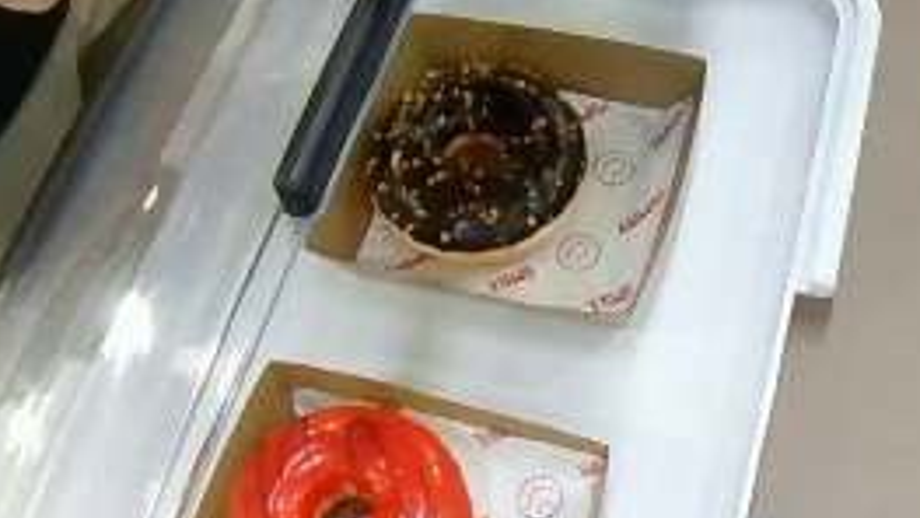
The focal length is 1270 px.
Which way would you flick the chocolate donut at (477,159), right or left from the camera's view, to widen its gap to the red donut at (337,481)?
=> right
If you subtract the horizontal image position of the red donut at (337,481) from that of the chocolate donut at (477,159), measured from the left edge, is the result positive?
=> yes
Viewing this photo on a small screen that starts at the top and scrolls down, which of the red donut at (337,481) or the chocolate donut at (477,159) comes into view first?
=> the chocolate donut
